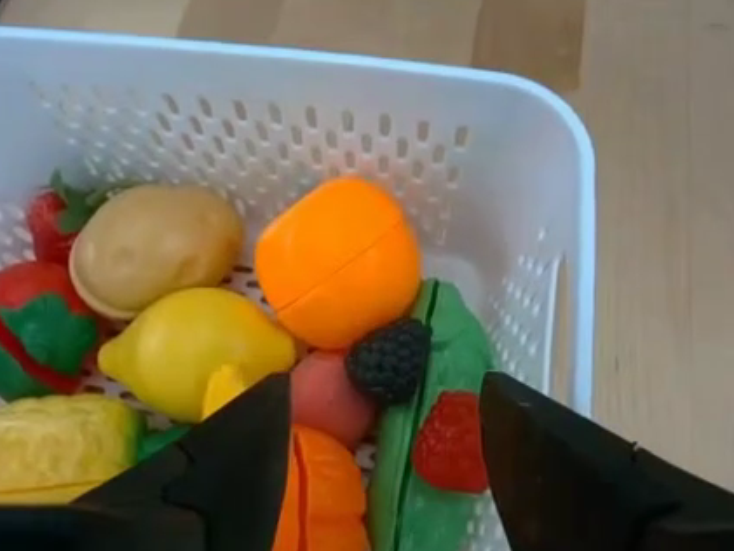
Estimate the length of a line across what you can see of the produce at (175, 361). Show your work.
Real span ≈ 4.8 cm
Endpoints: (127, 389), (264, 312)
Span in the image = √((264 − 127)² + (389 − 312)²) = 157 px
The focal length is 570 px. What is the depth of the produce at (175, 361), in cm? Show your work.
Distance = focal length × real span / span in the image = 570 × 4.8 / 157 = 17.4 cm
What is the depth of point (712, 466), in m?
0.184
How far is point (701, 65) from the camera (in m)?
0.241
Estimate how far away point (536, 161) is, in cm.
14.8
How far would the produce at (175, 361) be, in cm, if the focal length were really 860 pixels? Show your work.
Distance = focal length × real span / span in the image = 860 × 4.8 / 157 = 26.3 cm
